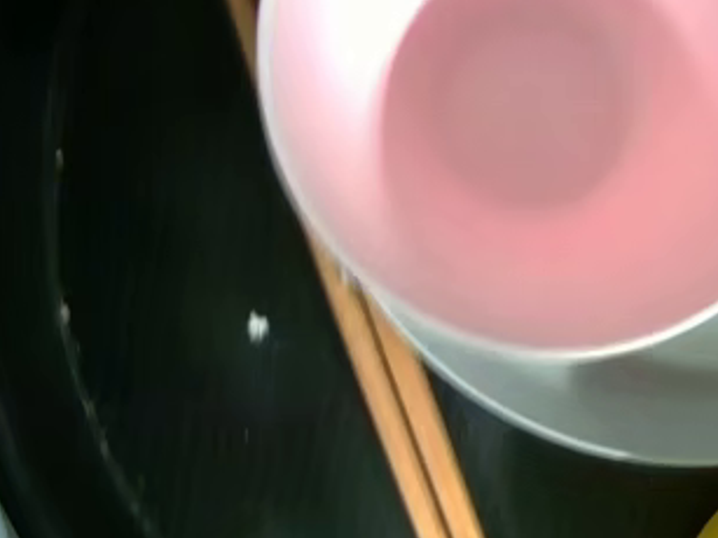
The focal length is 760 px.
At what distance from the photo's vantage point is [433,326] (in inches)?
3.91

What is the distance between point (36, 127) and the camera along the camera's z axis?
0.194 m

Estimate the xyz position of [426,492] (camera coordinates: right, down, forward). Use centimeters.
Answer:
(1.7, 5.7, 19.1)

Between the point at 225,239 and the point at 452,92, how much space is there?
0.065 metres

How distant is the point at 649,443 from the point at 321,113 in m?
0.108

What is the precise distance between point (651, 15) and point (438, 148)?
54mm

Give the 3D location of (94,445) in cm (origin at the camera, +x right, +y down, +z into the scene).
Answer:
(-6.5, 4.5, 20.4)

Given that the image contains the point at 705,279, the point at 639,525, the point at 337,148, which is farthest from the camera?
the point at 639,525

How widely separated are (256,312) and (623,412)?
0.306 ft

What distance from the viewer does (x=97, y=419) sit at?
204mm

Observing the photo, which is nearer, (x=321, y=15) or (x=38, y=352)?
(x=321, y=15)

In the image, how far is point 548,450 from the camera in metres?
0.189

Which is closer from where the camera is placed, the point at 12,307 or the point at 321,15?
the point at 321,15

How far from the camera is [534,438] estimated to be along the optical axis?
0.620 ft

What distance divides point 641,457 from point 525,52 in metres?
0.097

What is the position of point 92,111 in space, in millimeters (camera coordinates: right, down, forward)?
(-61, -36, 195)

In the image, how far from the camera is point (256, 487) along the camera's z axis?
0.659 ft

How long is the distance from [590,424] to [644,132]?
68 millimetres

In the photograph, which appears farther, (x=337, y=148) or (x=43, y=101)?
(x=43, y=101)

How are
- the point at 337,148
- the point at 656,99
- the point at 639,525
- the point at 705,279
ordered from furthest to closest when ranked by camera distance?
the point at 639,525
the point at 656,99
the point at 337,148
the point at 705,279

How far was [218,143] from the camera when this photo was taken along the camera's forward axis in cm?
19.2

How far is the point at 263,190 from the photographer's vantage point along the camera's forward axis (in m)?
0.192

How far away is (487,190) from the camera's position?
6.89 inches
